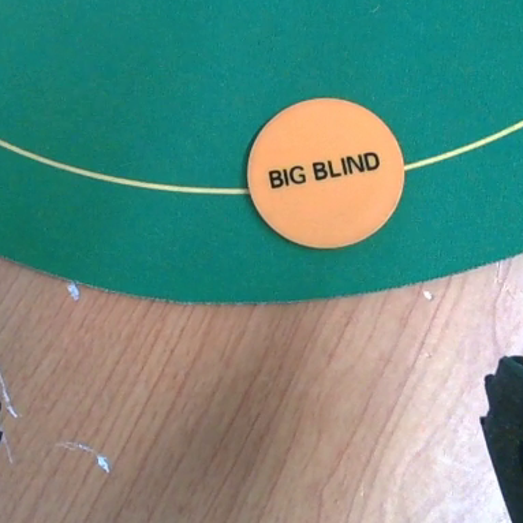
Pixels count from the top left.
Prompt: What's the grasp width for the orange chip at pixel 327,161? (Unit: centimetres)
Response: 4.8 centimeters

